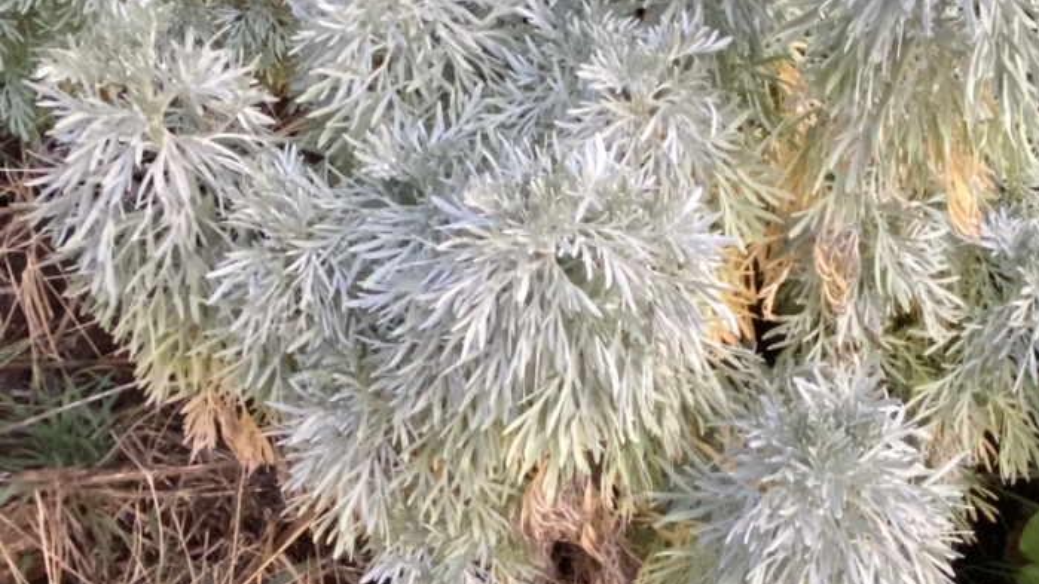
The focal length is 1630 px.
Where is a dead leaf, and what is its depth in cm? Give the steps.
Pixel: (226, 425)
Edge pixels: (186, 404), (274, 461)
Span in the image = sqrt((274 - 186)^2 + (461 - 404)^2) = 105 px
True span ≈ 5.4 cm
Depth = focal length * true span / span in the image = 1630 * 5.4 / 105 = 83.8 cm
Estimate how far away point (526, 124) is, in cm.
73.0
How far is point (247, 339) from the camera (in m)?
0.736
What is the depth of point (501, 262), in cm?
66.3
